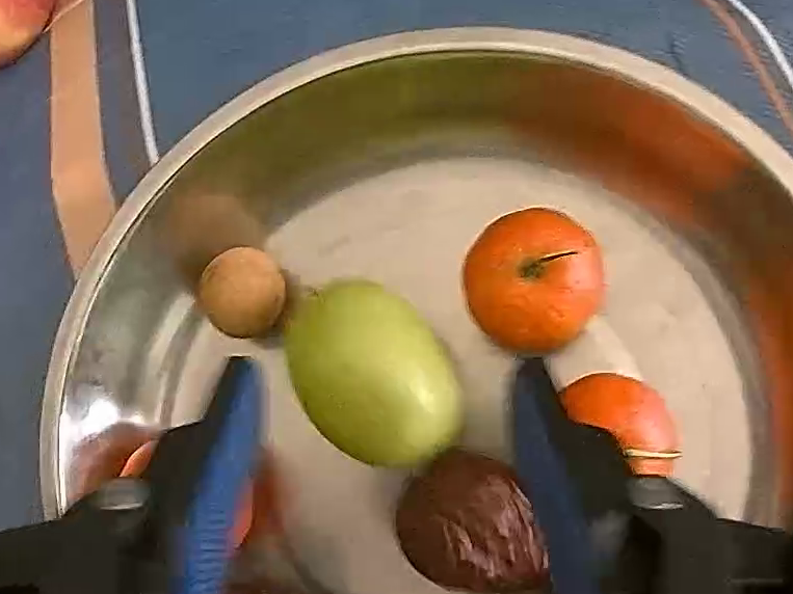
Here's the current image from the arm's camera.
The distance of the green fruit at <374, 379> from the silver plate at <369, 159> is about 7.4 cm.
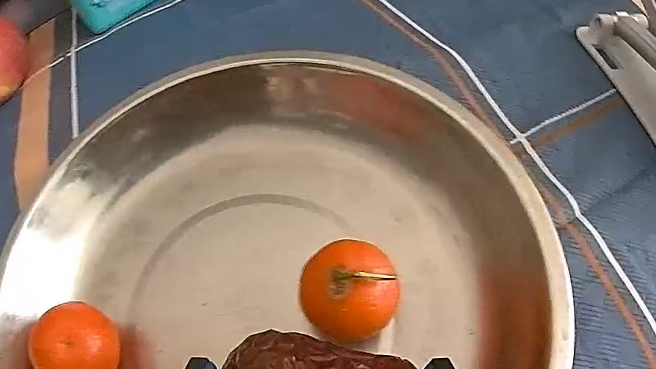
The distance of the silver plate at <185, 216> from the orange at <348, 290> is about 9.4 cm.
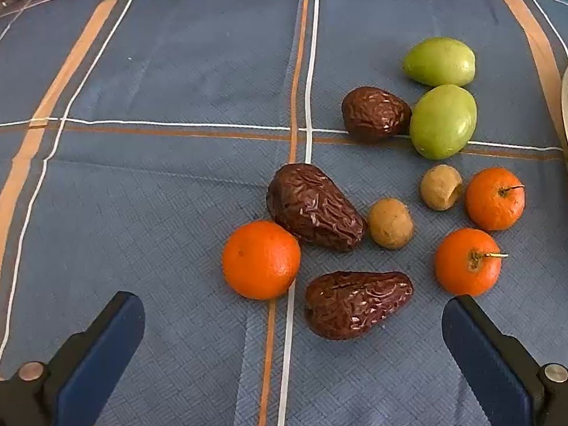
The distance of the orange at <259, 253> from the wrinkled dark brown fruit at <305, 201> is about 3.4 cm.
